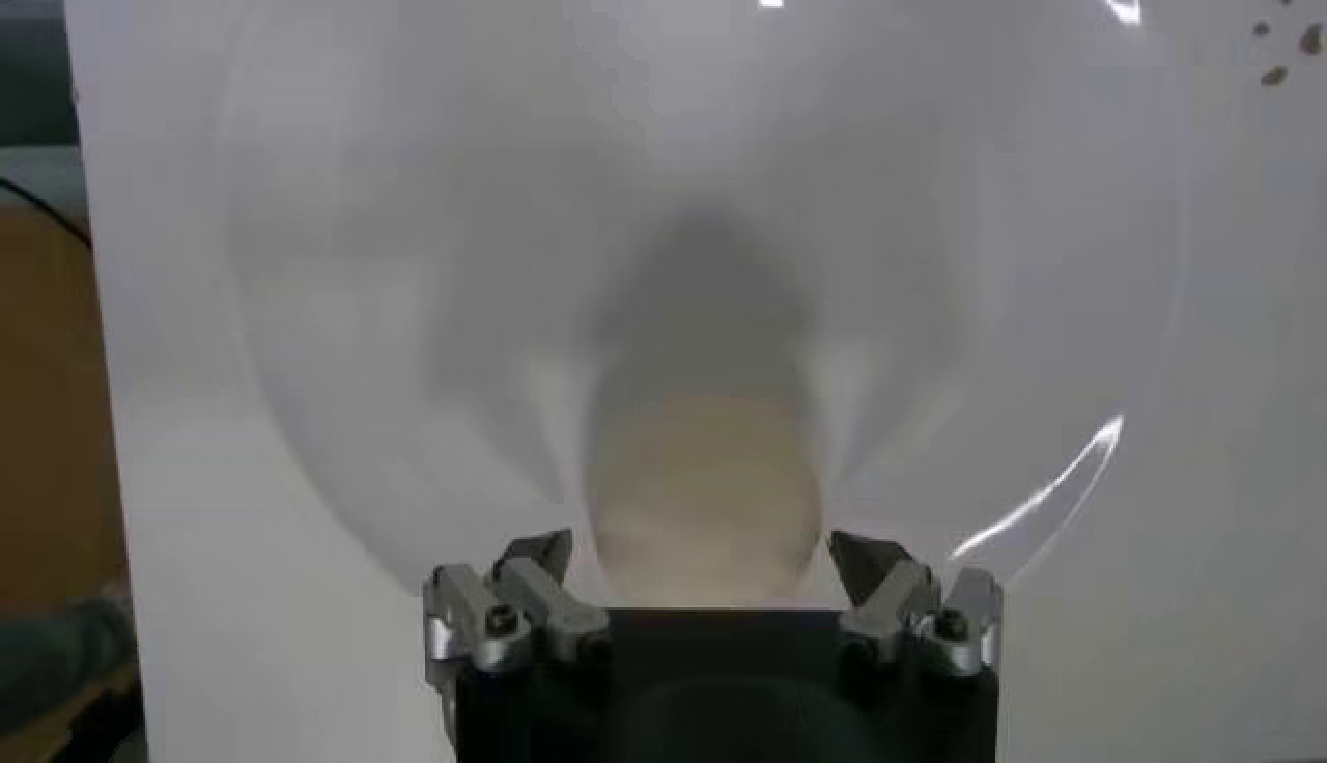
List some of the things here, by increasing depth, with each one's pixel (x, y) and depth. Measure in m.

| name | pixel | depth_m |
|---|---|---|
| beige egg | [697, 500] | 0.246 |
| white plate | [1039, 280] | 0.252 |

